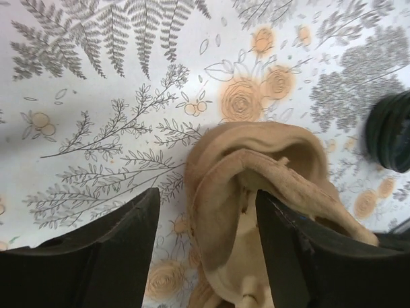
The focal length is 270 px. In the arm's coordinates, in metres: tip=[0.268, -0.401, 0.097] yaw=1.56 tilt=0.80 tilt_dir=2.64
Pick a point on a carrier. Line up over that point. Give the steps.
Carrier: at (269, 189)
Going straight down, the gripper lands at: (207, 195)
Offset right in the image ~ 0.029 m
Offset up in the image ~ 0.005 m
Image right, in the arm's axes = (cos(yaw), sin(yaw)) = (cos(1.56), sin(1.56)) = (0.011, 1.000)
Image up, in the arm's axes = (-sin(yaw), cos(yaw)) = (-1.000, 0.011)
Move = offset right * image right + offset up * image up = 0.029 * (0.011, 1.000) + 0.005 * (-1.000, 0.011) = (-0.005, 0.029) m
New position = tip + move = (0.268, -0.401) + (-0.005, 0.029) = (0.263, -0.372) m
Distance to move = sqrt((-0.005)**2 + 0.029**2) = 0.029 m
Already lined up (within 0.02 m)? 0.029 >= 0.02, so no
